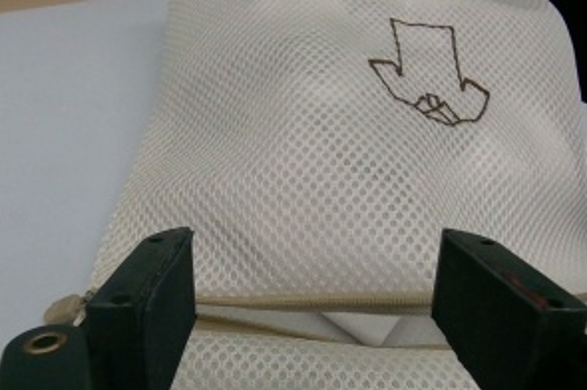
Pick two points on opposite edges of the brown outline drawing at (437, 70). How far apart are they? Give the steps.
Actual size ≈ 4.9 cm
Edges: (397, 49), (488, 97)
Size in the image = √((488 - 397)² + (97 - 49)²) = 103 px
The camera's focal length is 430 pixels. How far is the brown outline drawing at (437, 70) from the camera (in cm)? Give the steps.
Distance = focal length · actual size / size in the image = 430 · 4.9 / 103 = 20.5 cm
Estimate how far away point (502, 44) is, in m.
0.218
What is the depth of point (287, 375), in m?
0.149
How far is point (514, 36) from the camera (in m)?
0.222
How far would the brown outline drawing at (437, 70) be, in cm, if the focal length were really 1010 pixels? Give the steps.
Distance = focal length · actual size / size in the image = 1010 · 4.9 / 103 = 48.0 cm
